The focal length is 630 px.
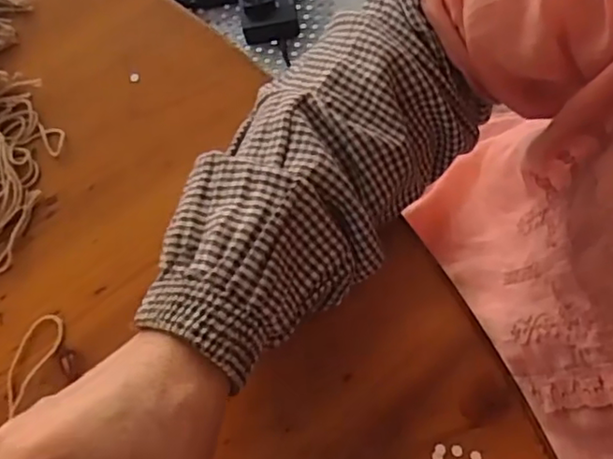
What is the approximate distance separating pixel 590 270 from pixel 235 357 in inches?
7.87

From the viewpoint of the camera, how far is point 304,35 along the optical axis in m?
0.805

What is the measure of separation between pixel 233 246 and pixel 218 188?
38 mm

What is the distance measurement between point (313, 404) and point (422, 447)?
5.8cm

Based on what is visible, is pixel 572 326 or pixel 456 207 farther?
pixel 456 207

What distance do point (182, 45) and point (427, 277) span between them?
206 millimetres

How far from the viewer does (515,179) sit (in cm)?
44.8

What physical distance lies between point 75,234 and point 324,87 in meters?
0.167

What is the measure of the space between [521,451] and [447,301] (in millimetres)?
79

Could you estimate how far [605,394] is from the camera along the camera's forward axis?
1.187ft

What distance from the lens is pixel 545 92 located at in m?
0.322

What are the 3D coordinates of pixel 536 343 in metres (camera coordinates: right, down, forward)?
(0.145, 0.071, 0.407)

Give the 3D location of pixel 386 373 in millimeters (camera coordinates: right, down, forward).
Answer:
(41, 73, 334)

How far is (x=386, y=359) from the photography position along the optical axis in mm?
336

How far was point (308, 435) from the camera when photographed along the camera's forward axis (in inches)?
12.92

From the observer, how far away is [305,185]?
0.277 m

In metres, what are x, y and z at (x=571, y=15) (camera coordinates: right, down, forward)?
(0.115, -0.093, 0.268)

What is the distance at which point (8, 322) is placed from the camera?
34.6cm

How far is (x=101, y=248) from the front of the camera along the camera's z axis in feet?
1.174
